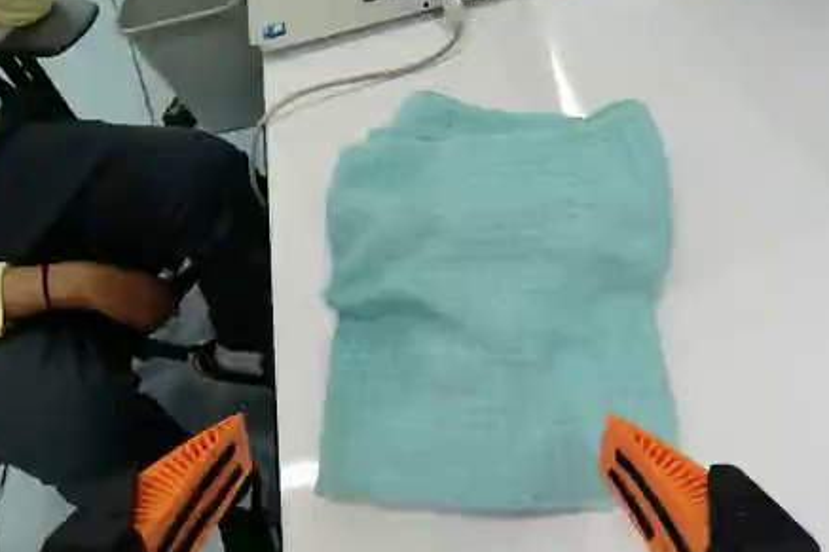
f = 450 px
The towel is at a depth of 21 centimeters.
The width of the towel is 16 centimeters.
